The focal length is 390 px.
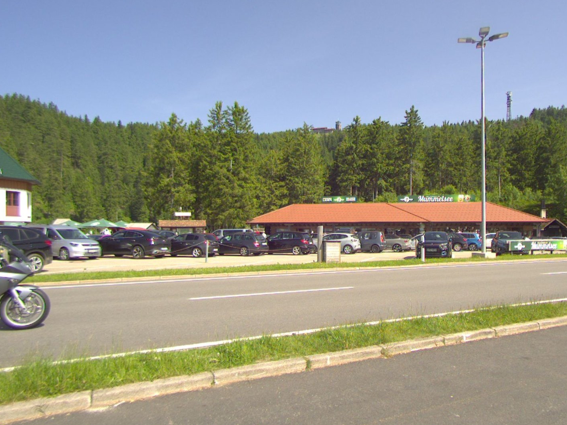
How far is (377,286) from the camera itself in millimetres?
9578

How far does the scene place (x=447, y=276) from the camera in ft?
37.5

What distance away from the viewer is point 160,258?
801 inches

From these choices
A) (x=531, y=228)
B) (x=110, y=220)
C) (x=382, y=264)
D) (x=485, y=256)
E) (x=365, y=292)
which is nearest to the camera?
(x=365, y=292)

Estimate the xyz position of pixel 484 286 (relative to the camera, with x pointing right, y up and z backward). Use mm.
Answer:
(5162, -1812, -9651)

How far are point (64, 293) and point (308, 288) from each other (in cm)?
525

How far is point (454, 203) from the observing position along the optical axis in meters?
54.7

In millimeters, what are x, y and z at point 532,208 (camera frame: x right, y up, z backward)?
(37668, 570, -56727)

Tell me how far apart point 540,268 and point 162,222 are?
151 feet

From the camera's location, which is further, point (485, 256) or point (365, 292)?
point (485, 256)

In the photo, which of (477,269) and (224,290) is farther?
(477,269)

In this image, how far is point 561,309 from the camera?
6.31 m

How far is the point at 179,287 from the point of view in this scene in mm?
9353

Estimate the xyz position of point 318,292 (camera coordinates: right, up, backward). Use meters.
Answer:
(0.77, -1.70, -8.61)

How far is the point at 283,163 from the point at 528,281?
69.4 meters

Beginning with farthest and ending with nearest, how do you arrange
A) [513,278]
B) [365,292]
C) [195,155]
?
[195,155] → [513,278] → [365,292]

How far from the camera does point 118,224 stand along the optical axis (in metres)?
44.3

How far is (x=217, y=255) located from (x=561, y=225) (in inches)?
1907

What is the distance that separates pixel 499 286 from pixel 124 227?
137 feet

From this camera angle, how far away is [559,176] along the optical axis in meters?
54.0

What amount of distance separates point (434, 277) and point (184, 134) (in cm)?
5820

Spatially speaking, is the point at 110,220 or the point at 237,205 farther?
the point at 237,205

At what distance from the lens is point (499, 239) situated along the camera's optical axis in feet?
75.9
